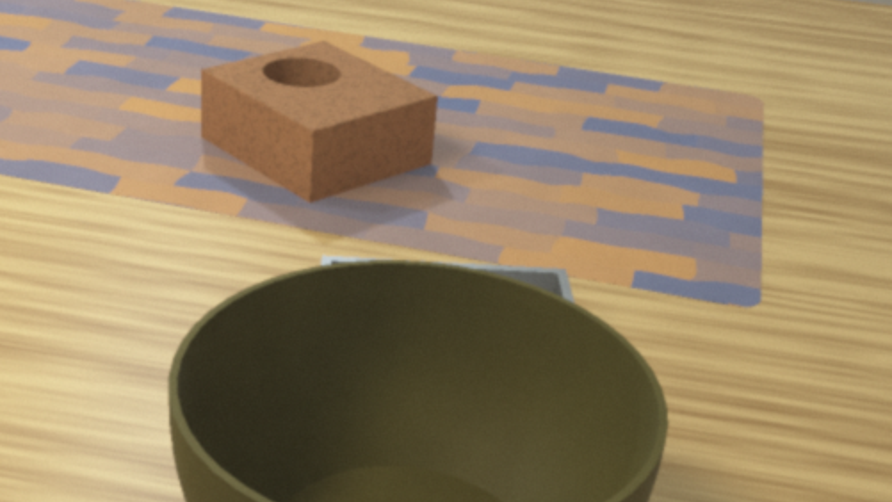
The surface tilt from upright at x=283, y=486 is 47°.
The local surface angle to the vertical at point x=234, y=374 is 11°.
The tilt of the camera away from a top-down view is 62°.
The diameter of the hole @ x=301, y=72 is 0.040 m.
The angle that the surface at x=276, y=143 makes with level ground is 90°.
